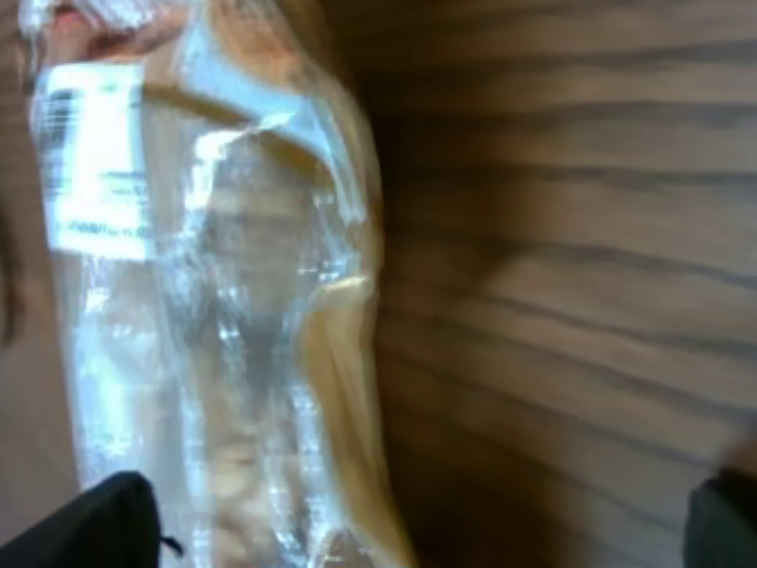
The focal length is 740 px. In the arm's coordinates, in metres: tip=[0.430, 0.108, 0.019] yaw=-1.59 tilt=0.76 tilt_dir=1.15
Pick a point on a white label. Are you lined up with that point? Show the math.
White label: at (89, 93)
Going straight down, the gripper lands at: (542, 448)
Gap right in the image ≈ -0.088 m
Gap up in the image ≈ 0.056 m
Image right, in the arm's axes = (cos(yaw), sin(yaw)) = (cos(-1.59), sin(-1.59)) = (-0.019, -1.000)
Image up, in the arm's axes = (-sin(yaw), cos(yaw)) = (1.000, -0.019)
Move = gap right * image right + gap up * image up = -0.088 * (-0.019, -1.000) + 0.056 * (1.000, -0.019) = (0.058, 0.087) m
New position = tip + move = (0.430, 0.108) + (0.058, 0.087) = (0.488, 0.195) m
Length of the move = sqrt(0.058^2 + 0.087^2) = 0.105 m
Lined up (within 0.02 m)? 0.105 >= 0.02, so no
